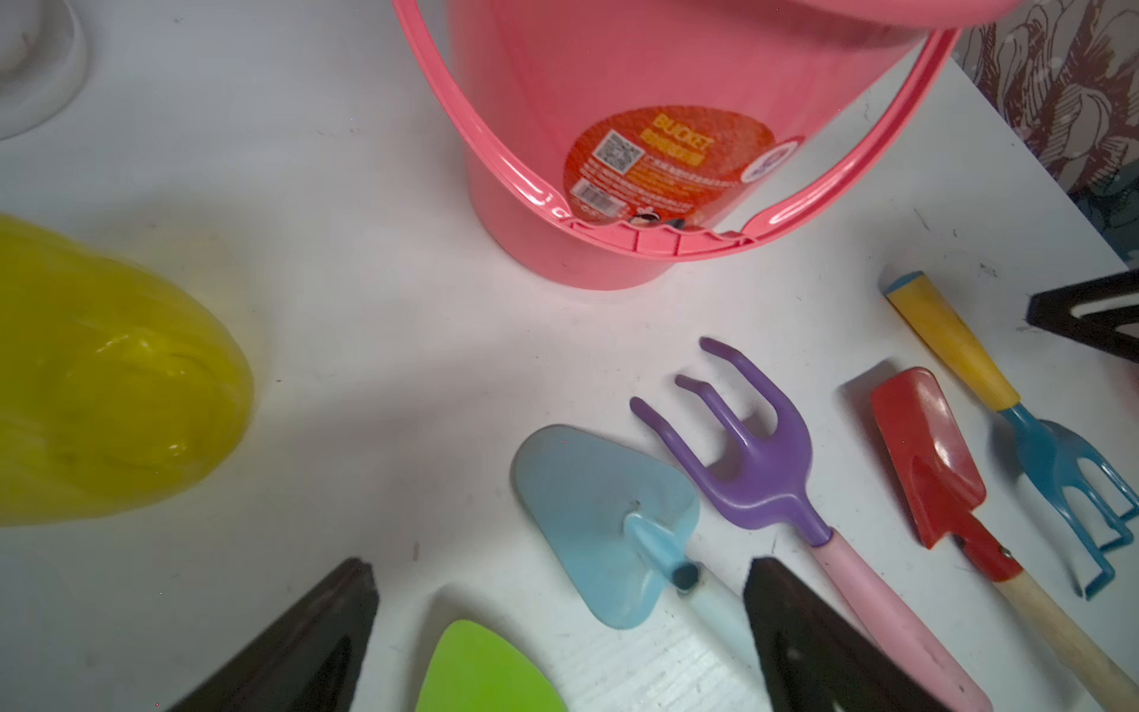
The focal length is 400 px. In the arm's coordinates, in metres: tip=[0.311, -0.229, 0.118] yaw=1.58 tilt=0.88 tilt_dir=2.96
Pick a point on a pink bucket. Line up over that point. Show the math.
Pink bucket: pixel (626, 112)
Where the gripper would land: (512, 548)
Error right in the picture ≈ 0.017 m
Error up in the picture ≈ 0.122 m
Picture right, in the arm's axes = (cos(yaw), sin(yaw)) = (cos(1.58), sin(1.58)) = (-0.009, 1.000)
Picture up, in the arm's axes = (-sin(yaw), cos(yaw)) = (-1.000, -0.009)
Move = error right · picture right + error up · picture up = 0.017 · (-0.009, 1.000) + 0.122 · (-1.000, -0.009) = (-0.122, 0.016) m
New position = tip + move = (0.311, -0.229) + (-0.122, 0.016) = (0.189, -0.213) m
Distance to move = √((-0.122)² + 0.016²) = 0.123 m
Lined up before the move (within 0.02 m)? 0.123 ≥ 0.02, so no
